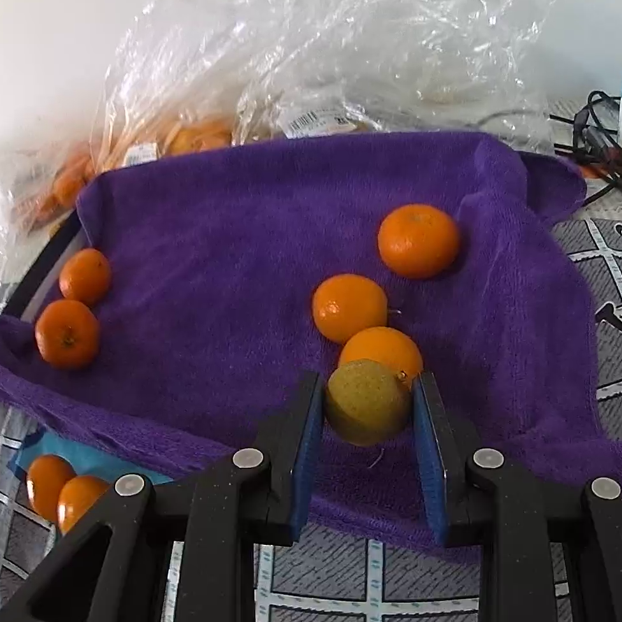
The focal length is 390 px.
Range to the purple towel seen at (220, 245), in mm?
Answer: 239
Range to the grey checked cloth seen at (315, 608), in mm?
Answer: 107
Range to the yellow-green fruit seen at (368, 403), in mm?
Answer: 103
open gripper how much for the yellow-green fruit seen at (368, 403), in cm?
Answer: 2.5
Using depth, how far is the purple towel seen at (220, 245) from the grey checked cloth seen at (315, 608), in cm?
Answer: 20.9
